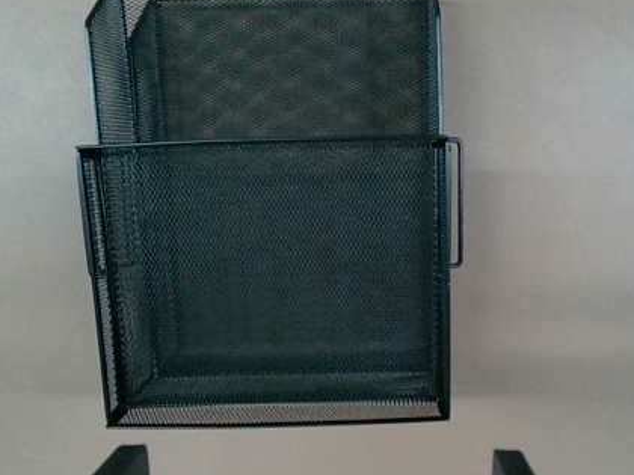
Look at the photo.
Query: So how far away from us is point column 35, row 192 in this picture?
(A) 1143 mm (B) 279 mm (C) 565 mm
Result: (C)
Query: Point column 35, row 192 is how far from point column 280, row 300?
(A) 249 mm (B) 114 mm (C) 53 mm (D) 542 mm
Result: (A)
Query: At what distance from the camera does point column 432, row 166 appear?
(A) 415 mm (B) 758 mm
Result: (A)
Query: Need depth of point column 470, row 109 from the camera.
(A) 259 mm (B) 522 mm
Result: (B)
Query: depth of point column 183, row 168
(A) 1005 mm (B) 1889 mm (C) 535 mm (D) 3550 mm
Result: (C)
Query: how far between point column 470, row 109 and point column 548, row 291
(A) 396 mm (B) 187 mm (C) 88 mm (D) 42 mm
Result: (B)
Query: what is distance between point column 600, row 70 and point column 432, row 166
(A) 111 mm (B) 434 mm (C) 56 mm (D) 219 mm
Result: (D)
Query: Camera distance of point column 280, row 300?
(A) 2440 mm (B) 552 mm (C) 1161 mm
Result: (B)
